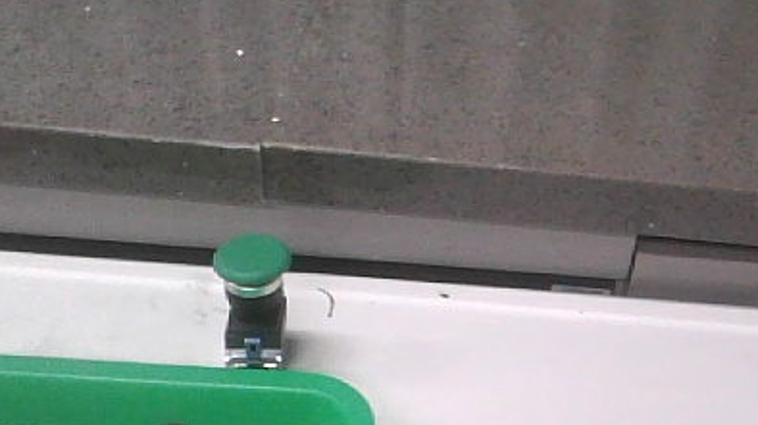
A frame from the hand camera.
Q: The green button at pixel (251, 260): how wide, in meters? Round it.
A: 0.04
